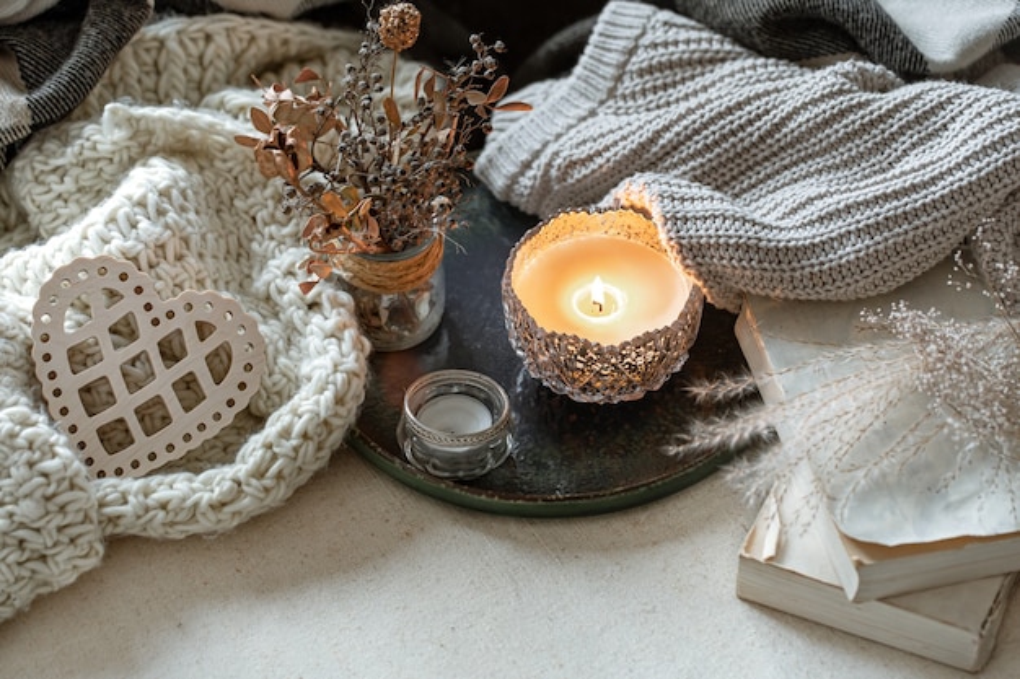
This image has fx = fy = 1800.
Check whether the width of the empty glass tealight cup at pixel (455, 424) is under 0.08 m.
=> yes
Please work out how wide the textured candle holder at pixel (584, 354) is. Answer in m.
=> about 0.108 m
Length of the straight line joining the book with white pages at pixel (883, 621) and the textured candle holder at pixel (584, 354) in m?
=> about 0.207 m
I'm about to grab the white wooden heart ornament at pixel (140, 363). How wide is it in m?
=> about 0.122 m
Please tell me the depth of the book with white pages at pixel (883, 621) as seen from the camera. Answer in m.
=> about 0.908 m
